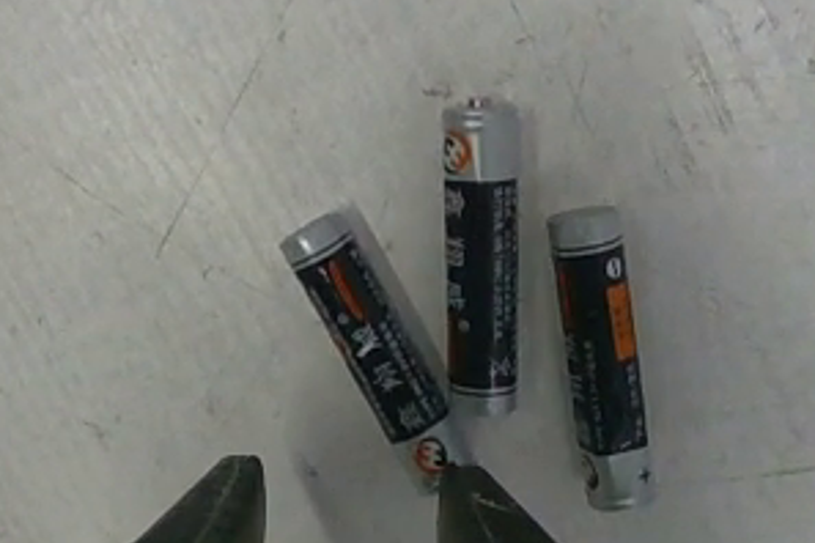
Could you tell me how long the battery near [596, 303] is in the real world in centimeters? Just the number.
4.2
